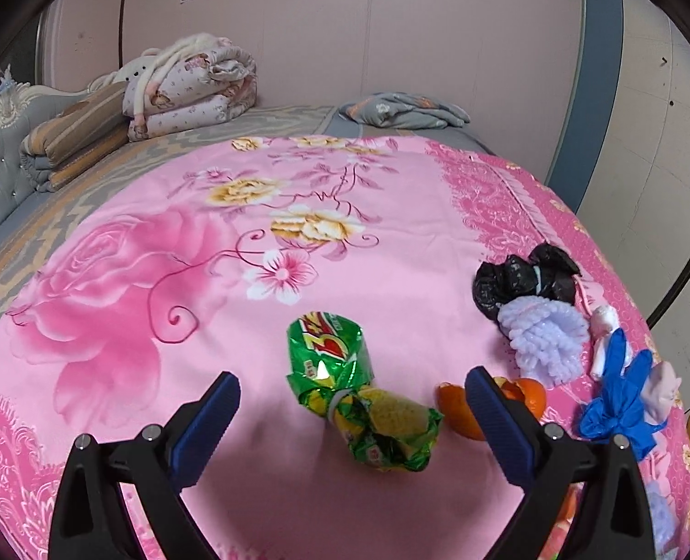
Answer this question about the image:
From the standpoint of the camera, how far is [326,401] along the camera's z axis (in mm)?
138

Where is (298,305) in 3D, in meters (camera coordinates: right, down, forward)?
(-0.036, 0.020, 0.218)

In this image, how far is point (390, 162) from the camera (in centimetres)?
46.8

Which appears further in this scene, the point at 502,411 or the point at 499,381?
the point at 499,381

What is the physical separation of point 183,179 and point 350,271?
359 millimetres

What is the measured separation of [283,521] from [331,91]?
1694mm

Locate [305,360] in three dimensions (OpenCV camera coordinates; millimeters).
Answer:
(-22, 45, 152)

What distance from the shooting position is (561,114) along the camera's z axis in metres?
1.062

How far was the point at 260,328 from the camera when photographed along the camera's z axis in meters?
0.200

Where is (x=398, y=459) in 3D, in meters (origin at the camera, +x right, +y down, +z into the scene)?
(0.025, 0.083, 0.110)

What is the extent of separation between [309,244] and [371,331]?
0.111m

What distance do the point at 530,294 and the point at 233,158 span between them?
52.4 cm

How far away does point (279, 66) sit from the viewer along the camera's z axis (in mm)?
1233

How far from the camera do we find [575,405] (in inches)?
5.72

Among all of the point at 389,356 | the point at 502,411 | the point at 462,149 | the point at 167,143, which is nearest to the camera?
the point at 502,411

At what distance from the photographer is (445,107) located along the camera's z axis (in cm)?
102.8

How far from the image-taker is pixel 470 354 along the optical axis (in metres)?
0.189

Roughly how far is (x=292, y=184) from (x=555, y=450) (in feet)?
1.309

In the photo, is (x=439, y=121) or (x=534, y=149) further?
(x=534, y=149)

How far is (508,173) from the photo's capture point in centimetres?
50.6

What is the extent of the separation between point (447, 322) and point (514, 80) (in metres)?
1.641

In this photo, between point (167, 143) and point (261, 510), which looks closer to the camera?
point (261, 510)

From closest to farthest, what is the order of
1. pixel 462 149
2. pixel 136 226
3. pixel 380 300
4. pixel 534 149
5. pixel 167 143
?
pixel 380 300 → pixel 136 226 → pixel 462 149 → pixel 167 143 → pixel 534 149
